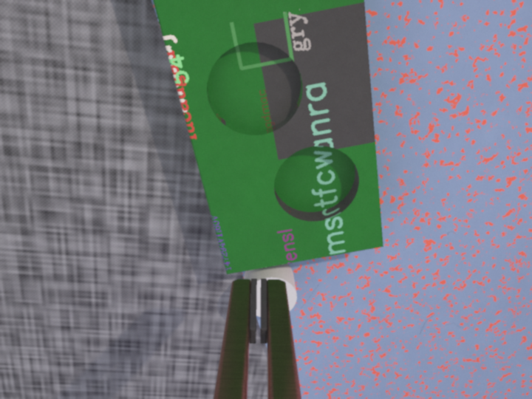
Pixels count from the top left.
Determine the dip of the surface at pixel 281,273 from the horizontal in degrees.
around 90 degrees
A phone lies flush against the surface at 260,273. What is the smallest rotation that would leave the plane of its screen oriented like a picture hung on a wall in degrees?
around 0 degrees
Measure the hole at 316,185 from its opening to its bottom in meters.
around 0.006 metres
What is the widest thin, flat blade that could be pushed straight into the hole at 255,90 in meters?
around 0.028 metres
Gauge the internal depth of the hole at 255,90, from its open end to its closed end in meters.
around 0.004 metres
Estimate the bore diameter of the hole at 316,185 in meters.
around 0.028 metres
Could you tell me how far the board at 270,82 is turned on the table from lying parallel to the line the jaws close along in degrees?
around 79 degrees
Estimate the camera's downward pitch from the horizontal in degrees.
around 60 degrees
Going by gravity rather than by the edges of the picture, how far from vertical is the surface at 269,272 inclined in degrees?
around 0 degrees
